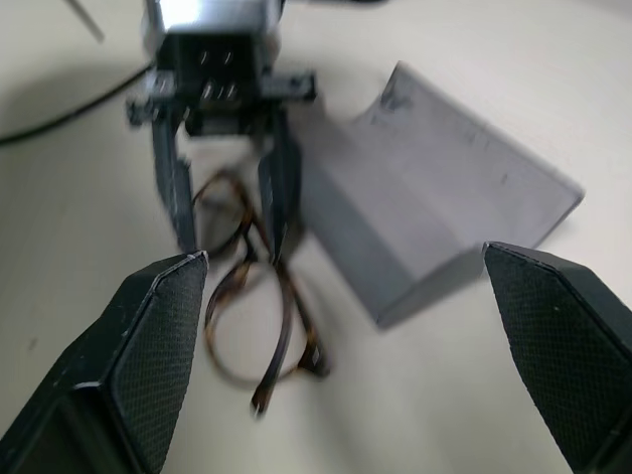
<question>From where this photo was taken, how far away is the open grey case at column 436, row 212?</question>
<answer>219 millimeters</answer>
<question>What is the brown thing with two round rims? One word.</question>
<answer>Glasses</answer>
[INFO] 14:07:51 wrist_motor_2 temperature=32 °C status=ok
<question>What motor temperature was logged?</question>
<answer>The logged motor temperature was 32 °C.</answer>
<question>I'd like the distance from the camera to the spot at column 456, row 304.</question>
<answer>186 millimeters</answer>
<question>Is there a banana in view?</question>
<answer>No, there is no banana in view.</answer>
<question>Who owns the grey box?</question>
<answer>Can't tell from the photo.</answer>
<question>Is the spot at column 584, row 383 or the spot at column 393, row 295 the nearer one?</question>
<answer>The spot at column 584, row 383</answer>
